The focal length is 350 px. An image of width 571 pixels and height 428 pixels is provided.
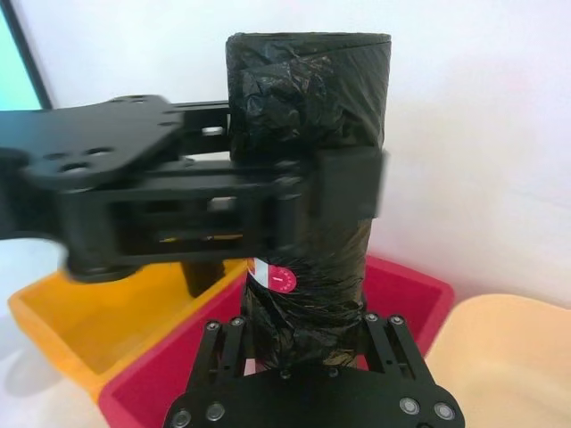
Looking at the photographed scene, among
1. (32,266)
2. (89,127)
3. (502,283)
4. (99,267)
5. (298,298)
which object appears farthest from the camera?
(32,266)

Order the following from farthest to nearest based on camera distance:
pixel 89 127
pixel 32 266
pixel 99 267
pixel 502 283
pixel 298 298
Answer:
pixel 32 266
pixel 502 283
pixel 298 298
pixel 89 127
pixel 99 267

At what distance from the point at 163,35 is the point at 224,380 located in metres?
0.47

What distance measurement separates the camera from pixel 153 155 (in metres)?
0.08

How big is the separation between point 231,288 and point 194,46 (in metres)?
0.30

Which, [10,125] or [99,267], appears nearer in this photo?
[99,267]

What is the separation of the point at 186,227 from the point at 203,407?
2.28 inches

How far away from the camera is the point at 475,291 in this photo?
33.9 centimetres

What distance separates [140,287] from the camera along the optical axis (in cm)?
43.3

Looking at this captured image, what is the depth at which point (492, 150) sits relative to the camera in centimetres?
27.5

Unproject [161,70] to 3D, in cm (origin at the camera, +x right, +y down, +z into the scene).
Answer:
(-17.7, -20.1, 49.0)

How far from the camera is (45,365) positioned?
367 millimetres

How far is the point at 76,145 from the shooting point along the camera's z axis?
8.5 cm

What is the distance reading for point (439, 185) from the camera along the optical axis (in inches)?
12.49

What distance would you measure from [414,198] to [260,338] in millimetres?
249

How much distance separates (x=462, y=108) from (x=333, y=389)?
25.2 centimetres

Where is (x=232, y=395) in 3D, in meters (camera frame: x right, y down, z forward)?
(-0.016, 0.054, 0.104)

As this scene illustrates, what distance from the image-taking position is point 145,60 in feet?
1.64

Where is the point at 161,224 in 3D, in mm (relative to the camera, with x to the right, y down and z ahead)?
(-28, 2, 77)

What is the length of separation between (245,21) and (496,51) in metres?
0.24

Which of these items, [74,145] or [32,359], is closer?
[74,145]

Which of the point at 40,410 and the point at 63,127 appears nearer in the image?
the point at 63,127

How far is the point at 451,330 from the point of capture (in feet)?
0.94
